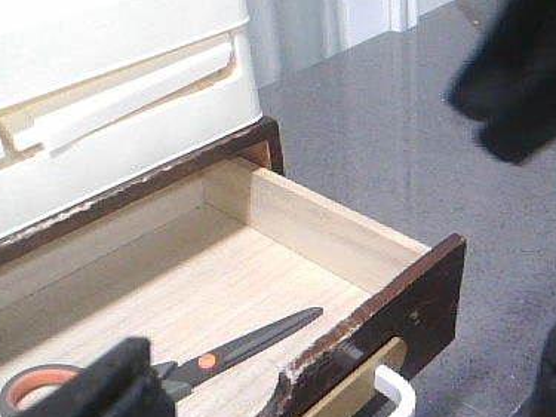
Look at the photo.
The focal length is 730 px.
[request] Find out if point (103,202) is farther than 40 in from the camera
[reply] No
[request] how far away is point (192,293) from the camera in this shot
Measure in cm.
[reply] 48.4 cm
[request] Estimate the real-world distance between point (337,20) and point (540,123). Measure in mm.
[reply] 887 mm
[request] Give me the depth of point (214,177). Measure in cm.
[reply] 54.6 cm
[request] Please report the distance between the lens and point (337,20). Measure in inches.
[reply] 45.8 in
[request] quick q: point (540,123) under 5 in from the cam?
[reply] No
